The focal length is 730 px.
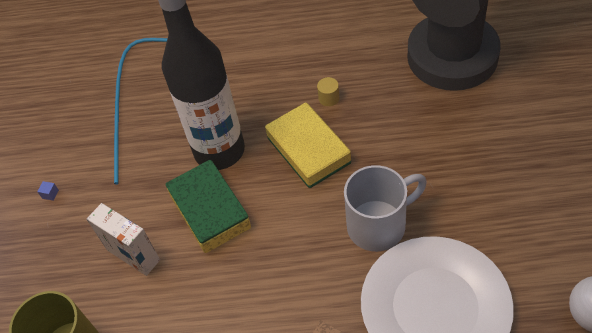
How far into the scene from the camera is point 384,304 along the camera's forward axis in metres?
0.89

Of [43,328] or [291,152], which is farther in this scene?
[291,152]

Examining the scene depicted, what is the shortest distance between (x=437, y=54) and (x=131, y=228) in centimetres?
50.4

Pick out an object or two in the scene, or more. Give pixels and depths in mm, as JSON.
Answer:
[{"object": "cylinder", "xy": [328, 92], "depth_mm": 1062}, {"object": "cube", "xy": [47, 191], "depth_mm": 1025}, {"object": "mug", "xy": [378, 200], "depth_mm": 978}, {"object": "box", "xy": [123, 238], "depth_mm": 891}]

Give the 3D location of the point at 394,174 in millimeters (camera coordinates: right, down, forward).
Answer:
(123, 9, 908)

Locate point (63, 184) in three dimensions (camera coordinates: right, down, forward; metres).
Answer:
(-0.335, 0.025, 1.052)

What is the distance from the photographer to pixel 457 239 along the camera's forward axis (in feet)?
3.09

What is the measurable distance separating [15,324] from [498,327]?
56.1 centimetres

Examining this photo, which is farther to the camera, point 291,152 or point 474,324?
point 291,152

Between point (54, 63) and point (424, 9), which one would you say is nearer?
point (424, 9)

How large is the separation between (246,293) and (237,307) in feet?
0.07

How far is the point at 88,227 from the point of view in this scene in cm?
100.6

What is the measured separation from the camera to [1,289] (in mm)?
965

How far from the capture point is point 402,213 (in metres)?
0.90

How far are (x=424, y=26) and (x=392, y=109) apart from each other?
14.5cm

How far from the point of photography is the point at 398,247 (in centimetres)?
92.7

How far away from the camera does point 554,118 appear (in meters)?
1.03

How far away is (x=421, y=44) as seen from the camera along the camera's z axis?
109.1cm
